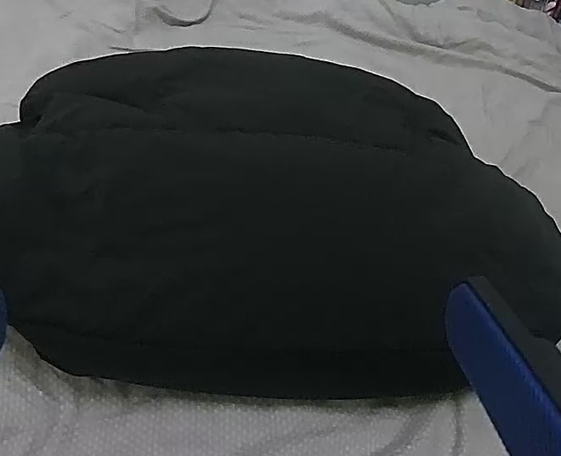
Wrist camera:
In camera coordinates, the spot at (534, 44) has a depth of 998 mm.
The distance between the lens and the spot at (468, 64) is 890 mm.
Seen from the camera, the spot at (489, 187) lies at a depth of 431 mm.
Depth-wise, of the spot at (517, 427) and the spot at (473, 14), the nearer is the spot at (517, 427).
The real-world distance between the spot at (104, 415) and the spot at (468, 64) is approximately 837 mm.
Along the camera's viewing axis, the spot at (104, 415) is 359 mm out.
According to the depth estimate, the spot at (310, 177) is 361 mm from the camera.
